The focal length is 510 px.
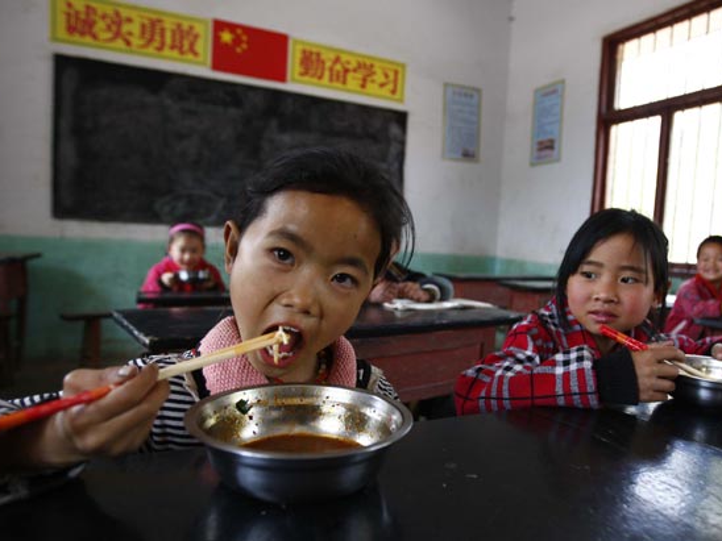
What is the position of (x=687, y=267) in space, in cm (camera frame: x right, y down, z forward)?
(301, -2, 460)

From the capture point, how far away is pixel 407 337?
2.25 m

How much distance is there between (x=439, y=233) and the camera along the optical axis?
625cm

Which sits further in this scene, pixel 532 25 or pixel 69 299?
pixel 532 25

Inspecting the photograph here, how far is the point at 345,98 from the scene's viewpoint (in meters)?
5.44

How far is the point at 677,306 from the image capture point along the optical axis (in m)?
3.49

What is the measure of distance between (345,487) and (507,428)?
1.43 feet

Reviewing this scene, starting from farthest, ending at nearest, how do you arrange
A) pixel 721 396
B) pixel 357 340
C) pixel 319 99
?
pixel 319 99, pixel 357 340, pixel 721 396

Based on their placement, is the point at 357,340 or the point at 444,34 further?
the point at 444,34

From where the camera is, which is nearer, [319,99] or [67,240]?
[67,240]

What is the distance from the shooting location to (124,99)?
176 inches

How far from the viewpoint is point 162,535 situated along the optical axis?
1.68ft

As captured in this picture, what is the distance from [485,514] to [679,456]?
0.44 metres

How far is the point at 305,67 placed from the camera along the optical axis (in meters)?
5.23

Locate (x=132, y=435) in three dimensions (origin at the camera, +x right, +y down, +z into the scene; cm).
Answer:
(-25, 18, 57)

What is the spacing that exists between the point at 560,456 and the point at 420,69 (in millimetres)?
5781

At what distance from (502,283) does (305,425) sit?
425 cm

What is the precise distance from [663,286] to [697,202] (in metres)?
3.88

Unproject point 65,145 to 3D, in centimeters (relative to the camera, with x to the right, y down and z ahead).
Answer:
(-250, -106, 435)

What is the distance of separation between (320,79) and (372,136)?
2.65 ft

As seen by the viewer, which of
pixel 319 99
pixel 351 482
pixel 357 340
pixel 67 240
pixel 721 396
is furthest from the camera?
pixel 319 99

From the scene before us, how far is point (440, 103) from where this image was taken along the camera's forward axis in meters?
6.05

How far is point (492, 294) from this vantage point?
5.31m
